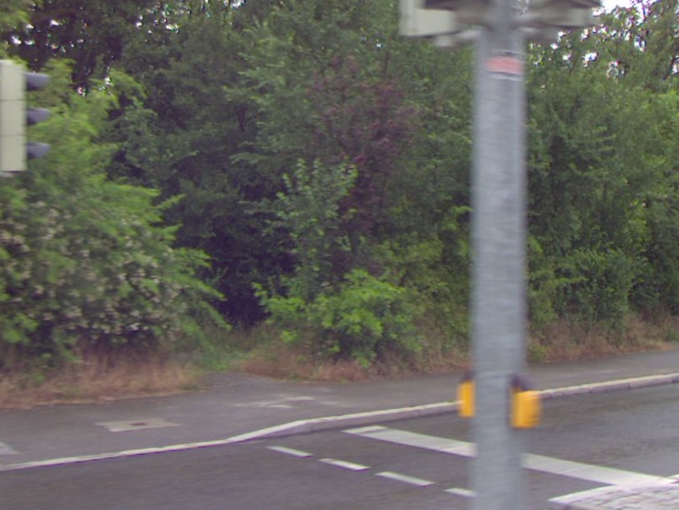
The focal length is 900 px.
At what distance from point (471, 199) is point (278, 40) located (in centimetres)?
1223

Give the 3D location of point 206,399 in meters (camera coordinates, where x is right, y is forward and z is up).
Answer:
(-1.47, 9.85, -1.53)

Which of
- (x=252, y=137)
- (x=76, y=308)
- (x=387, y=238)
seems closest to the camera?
(x=76, y=308)

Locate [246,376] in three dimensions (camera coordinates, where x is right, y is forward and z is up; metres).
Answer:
(-1.29, 12.28, -1.59)

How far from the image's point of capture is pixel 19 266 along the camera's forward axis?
10.1 metres

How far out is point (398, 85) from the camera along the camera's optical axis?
13946mm

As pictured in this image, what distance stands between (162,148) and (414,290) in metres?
7.67

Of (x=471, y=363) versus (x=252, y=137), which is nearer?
(x=471, y=363)

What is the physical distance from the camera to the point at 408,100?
15234 millimetres

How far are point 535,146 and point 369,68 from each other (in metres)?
2.99

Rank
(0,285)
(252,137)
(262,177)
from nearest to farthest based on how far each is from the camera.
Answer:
1. (0,285)
2. (252,137)
3. (262,177)

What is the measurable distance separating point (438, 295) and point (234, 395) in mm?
6230

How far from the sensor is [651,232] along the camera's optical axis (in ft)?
80.4

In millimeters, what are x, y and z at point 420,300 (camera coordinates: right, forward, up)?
(1340, 15714, -738)

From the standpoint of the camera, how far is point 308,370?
12875 millimetres

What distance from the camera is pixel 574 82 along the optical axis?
15822 mm

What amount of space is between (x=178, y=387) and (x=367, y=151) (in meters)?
4.62

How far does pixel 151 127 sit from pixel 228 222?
8.99ft

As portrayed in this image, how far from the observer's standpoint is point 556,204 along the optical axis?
18.0 metres

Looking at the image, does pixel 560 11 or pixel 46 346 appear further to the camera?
pixel 46 346

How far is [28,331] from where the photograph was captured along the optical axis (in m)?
10.9

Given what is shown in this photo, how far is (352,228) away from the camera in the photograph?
582 inches

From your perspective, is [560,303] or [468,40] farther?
[560,303]
